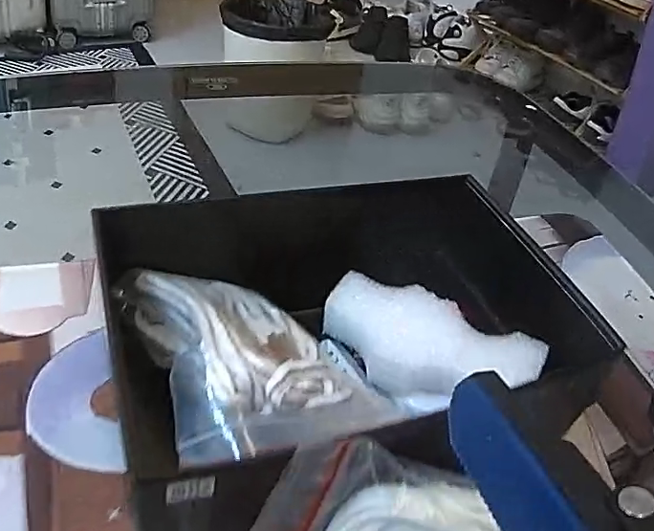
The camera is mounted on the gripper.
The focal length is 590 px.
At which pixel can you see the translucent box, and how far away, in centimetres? Translucent box not found.
Quick check: how far is the point at (207,212) from the black open box at (210,503) in centimetres? Leave out the unit. 11.7
What is the depth value of the point at (149,33) in centimetres? Leave out the unit. 173.0
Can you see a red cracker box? No.
